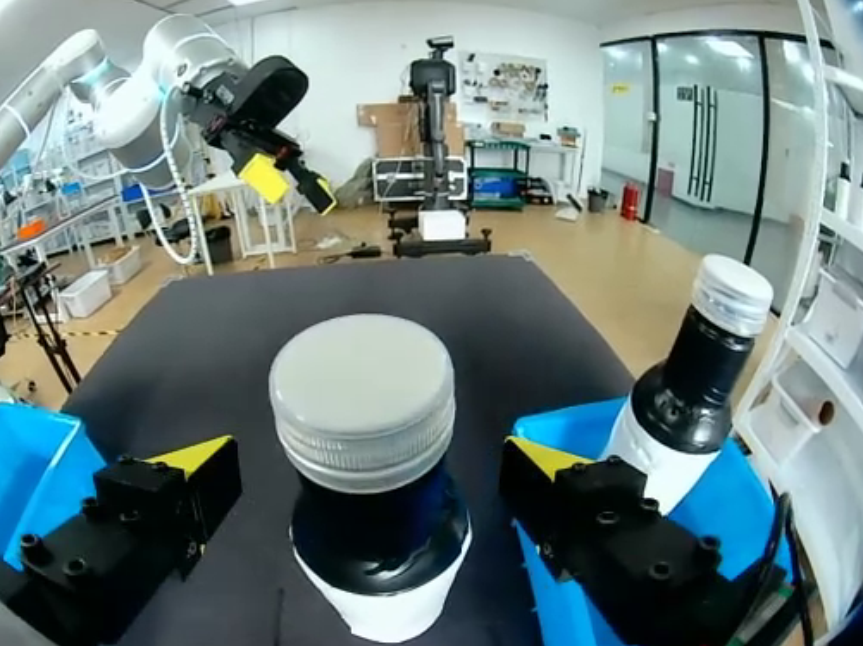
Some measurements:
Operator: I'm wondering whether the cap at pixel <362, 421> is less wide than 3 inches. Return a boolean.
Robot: True
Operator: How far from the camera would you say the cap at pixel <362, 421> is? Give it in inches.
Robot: 2.5
